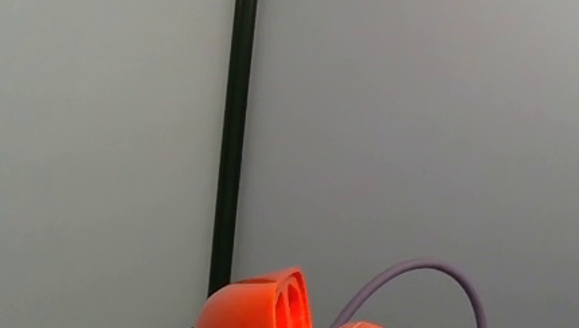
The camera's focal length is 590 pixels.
Where along the depth axis is the spot at pixel (450, 202), counting from the camera?
Answer:
approx. 892 millimetres
Where along the depth axis is the spot at pixel (289, 147), counting from the camera?
Answer:
approx. 1071 millimetres
Where along the depth axis is the spot at pixel (501, 90), counting from the camera?
Answer:
approx. 834 millimetres
Where along the depth axis is the spot at pixel (32, 260), counting from the camera?
Answer:
approx. 856 millimetres
Where along the depth axis is the spot at pixel (219, 230), counting from the camera?
Answer:
approx. 1149 millimetres
